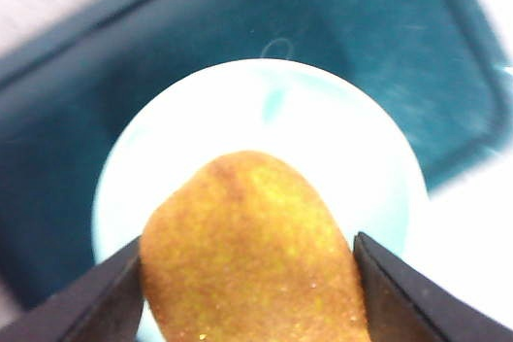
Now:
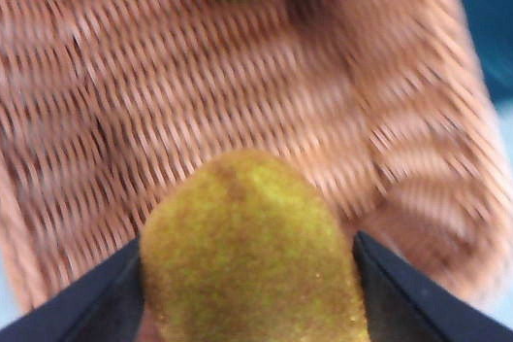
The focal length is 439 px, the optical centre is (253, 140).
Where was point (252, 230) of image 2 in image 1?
moved
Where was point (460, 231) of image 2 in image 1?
out of view
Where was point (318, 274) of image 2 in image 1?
moved
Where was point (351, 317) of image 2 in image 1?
moved
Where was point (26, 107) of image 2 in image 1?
out of view
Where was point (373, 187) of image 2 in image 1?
out of view
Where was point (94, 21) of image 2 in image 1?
out of view
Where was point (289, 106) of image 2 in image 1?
out of view
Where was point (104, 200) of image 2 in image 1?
out of view
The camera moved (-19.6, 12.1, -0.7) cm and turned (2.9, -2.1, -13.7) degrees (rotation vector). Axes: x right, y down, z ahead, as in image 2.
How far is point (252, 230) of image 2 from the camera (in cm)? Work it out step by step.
In image 1: it moved, so can't triangulate
Depth by eye ~ 10.7 cm
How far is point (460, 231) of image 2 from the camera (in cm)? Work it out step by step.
In image 1: out of view, so can't triangulate
Depth by eye ~ 17.9 cm
